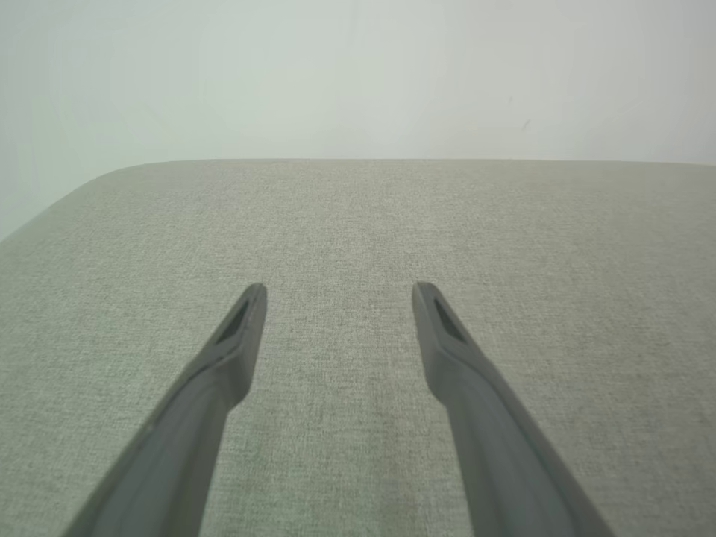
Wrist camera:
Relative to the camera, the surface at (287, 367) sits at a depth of 18 cm.
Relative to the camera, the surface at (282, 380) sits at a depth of 18 cm.
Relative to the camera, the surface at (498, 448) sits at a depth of 6 cm.
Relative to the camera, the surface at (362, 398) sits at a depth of 17 cm.
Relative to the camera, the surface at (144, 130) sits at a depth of 58 cm.
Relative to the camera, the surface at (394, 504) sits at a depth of 14 cm.
